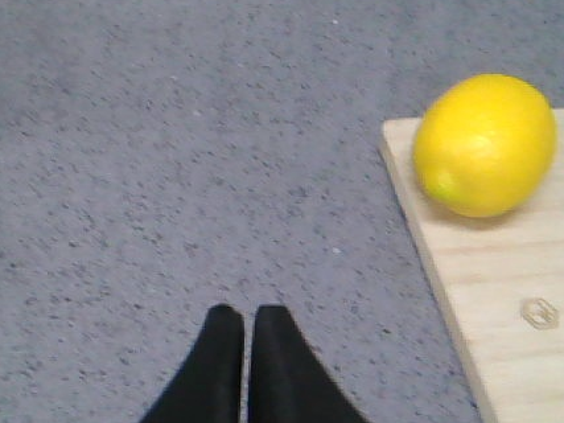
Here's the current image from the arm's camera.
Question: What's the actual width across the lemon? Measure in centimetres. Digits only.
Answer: 6.5

